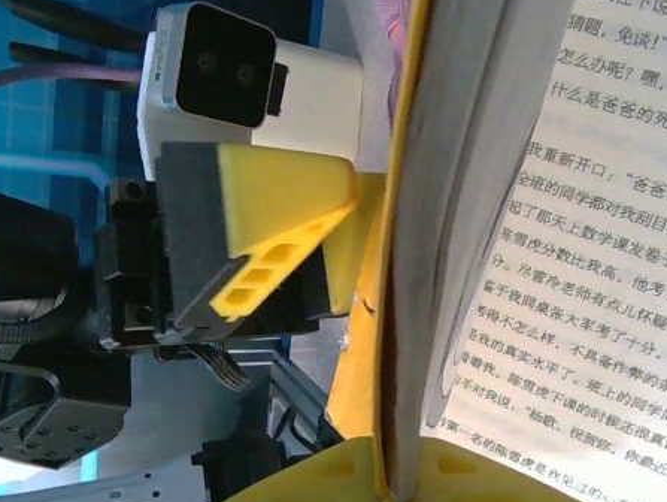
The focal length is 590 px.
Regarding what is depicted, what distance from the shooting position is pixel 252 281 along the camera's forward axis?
17.7 cm

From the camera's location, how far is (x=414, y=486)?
0.071 meters

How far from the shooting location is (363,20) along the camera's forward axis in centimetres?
62.1

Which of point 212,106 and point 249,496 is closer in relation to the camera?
point 249,496

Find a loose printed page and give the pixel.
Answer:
(657,262)

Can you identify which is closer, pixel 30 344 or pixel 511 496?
pixel 511 496

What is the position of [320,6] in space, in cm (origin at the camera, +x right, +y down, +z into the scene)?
(-1.7, -31.9, 76.9)

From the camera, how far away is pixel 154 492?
0.474m

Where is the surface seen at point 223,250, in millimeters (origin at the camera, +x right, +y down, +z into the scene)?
(-30, 0, 164)

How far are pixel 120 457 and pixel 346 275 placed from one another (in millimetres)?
700

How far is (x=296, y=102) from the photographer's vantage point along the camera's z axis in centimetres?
58.8

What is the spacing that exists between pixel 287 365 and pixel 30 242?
0.563 metres

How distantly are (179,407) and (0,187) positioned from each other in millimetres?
352

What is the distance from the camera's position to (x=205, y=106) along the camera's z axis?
23.9 cm

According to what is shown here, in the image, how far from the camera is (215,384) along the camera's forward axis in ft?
2.726

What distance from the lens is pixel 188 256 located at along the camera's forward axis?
0.579ft

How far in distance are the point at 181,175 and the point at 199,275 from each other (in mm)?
32

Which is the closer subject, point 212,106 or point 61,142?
point 212,106
